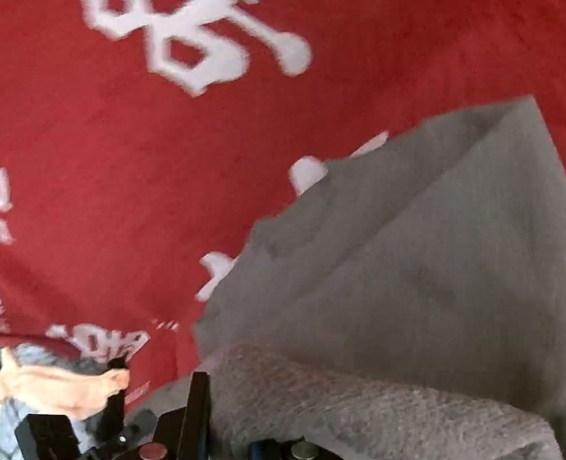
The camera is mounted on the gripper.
### Does point column 449, row 384 lie farther from the camera than point column 450, row 127?
no

### Point column 411, row 190 is how far from the camera? Answer in a sentence.
The depth is 8.1 inches.

### Could you check if point column 455, row 70 is closer to the camera than 18 inches?
yes

### distance from camera to point column 511, row 350? Tell me briefly.
5.2 inches, roughly.

### Estimate the distance from the camera to point column 399, row 150. Answer in a sentence.
Point column 399, row 150 sits about 8.6 inches away.

